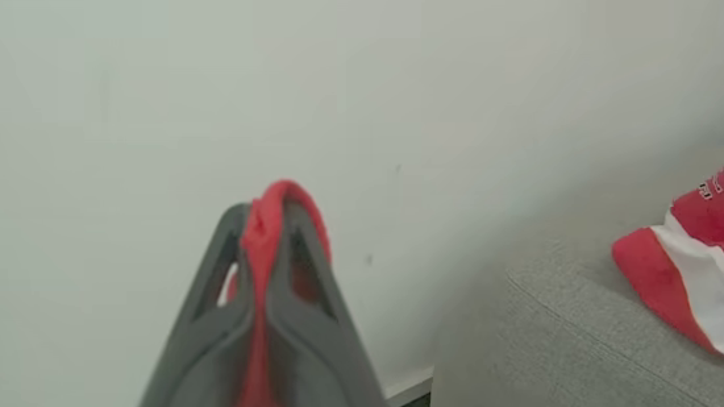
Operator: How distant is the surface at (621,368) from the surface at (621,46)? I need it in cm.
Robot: About 49.3 centimetres
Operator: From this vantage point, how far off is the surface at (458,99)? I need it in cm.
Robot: About 67.6 centimetres
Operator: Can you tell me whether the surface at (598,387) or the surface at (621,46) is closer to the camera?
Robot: The surface at (598,387)
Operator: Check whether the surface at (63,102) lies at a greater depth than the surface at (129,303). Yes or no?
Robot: No
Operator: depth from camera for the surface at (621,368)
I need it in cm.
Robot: About 47.2 centimetres
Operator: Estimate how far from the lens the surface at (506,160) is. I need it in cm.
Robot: About 76.8 centimetres
